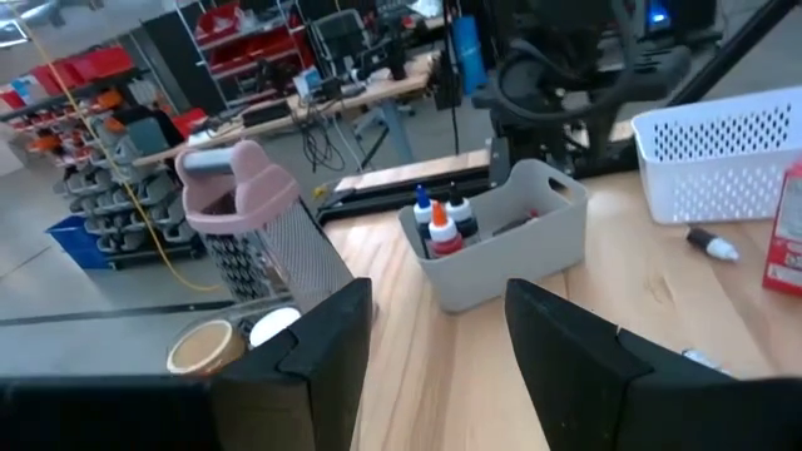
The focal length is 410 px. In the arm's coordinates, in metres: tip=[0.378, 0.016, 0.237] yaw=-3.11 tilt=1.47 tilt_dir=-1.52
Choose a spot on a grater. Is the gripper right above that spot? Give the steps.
Grater: pixel (273, 254)
Spot straight below the gripper: below the picture
Offset right in the picture ≈ -0.161 m
Offset up in the picture ≈ 0.241 m
Picture right, in the arm's axes = (cos(yaw), sin(yaw)) = (cos(-3.11), sin(-3.11)) = (-1.000, -0.032)
Picture up, in the arm's axes = (-sin(yaw), cos(yaw)) = (0.032, -1.000)
Move = offset right · picture right + offset up · picture up = -0.161 · (-1.000, -0.032) + 0.241 · (0.032, -1.000) = (0.169, -0.236) m
Target = tip + move = (0.378, 0.016) + (0.169, -0.236) = (0.547, -0.220) m
Length of the move = √(0.169² + (-0.236)²) = 0.290 m
Lined up (within 0.02 m)? 0.290 ≥ 0.02, so no
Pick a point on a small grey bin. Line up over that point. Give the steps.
Small grey bin: pixel (535, 249)
Spot straight below the gripper: below the picture
Offset right in the picture ≈ 0.084 m
Offset up in the picture ≈ 0.279 m
Picture right, in the arm's axes = (cos(yaw), sin(yaw)) = (cos(-3.11), sin(-3.11)) = (-1.000, -0.032)
Picture up, in the arm's axes = (-sin(yaw), cos(yaw)) = (0.032, -1.000)
Move = offset right · picture right + offset up · picture up = 0.084 · (-1.000, -0.032) + 0.279 · (0.032, -1.000) = (-0.075, -0.282) m
Target = tip + move = (0.378, 0.016) + (-0.075, -0.282) = (0.303, -0.266) m
Length of the move = √((-0.075)² + (-0.282)²) = 0.292 m
Lined up before moving (within 0.02 m)? 0.292 ≥ 0.02, so no
